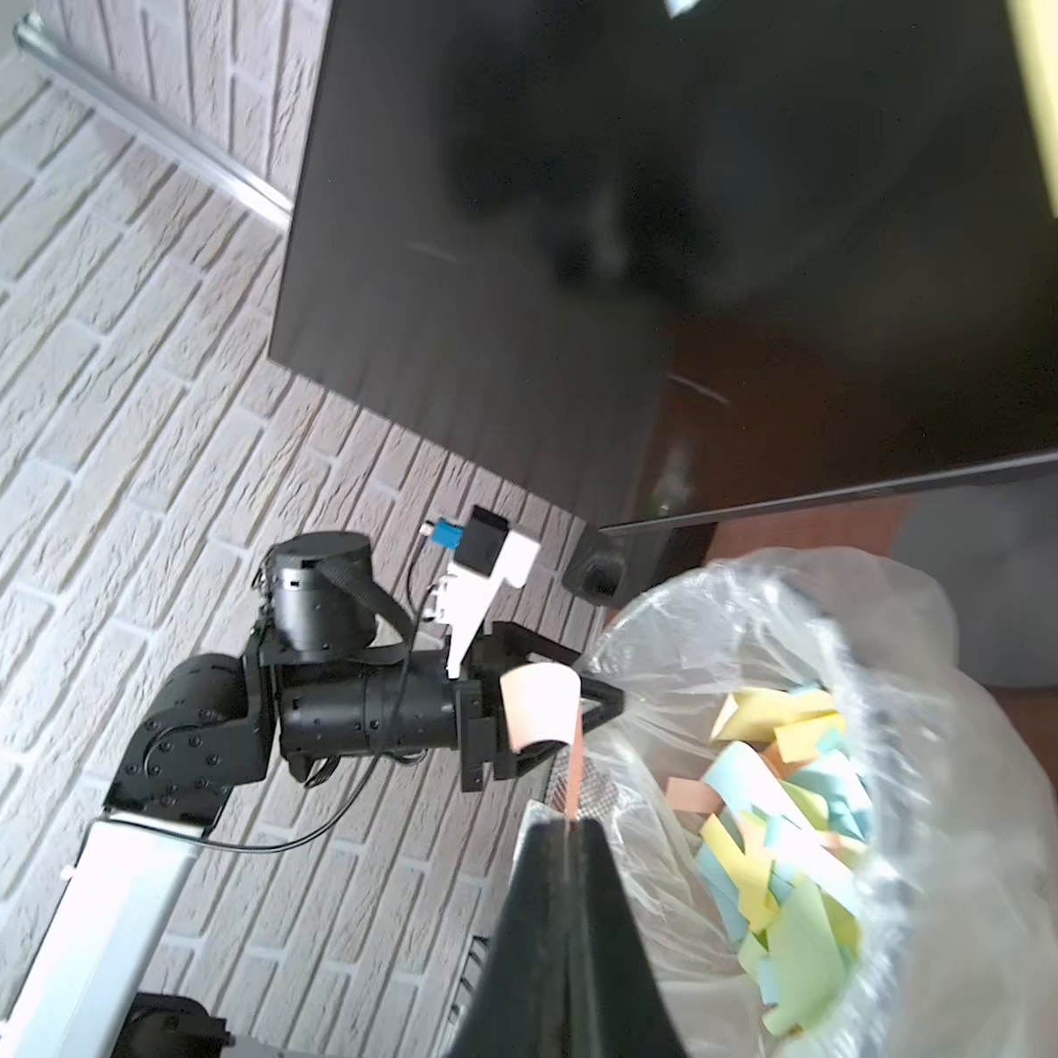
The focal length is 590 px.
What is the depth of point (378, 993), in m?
0.740
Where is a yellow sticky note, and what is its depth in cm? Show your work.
Location: (752, 711)
Opposite edges: (718, 715), (821, 715)
Size in the image = 821 - 718 = 103 px
Physical size ~ 6.3 cm
Distance from the camera = focal length * physical size / size in the image = 590 * 6.3 / 103 = 36.1 cm
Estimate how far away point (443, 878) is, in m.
0.794
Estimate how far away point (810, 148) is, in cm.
19.2
